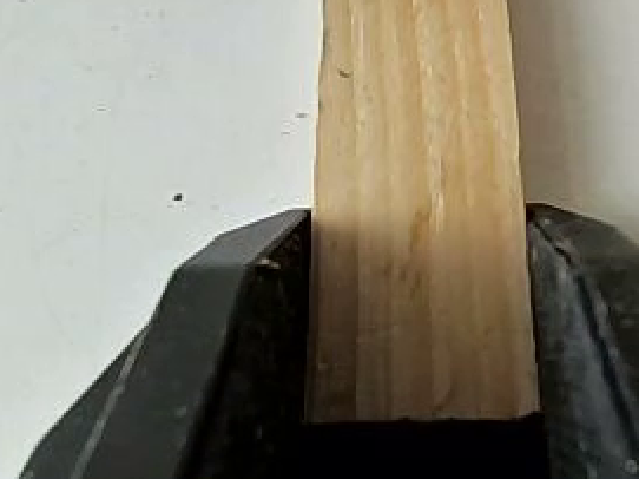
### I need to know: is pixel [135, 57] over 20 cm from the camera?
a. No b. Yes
a

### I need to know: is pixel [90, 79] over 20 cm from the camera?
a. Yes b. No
b

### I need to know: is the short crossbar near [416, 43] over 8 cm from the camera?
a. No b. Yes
b

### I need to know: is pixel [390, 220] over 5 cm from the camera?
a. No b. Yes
b

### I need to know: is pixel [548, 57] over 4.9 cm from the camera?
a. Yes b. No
a

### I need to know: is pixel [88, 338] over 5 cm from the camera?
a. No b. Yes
b

